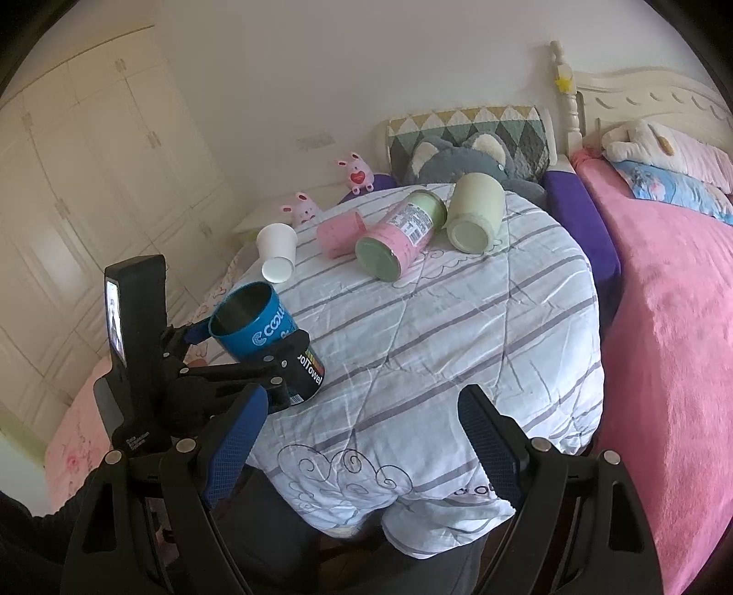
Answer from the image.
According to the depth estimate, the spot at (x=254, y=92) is 122 cm from the camera.
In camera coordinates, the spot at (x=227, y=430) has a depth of 8 cm.
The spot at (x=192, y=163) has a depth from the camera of 159 cm.
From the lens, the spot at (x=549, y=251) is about 29 cm away.
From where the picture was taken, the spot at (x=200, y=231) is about 177 cm away.
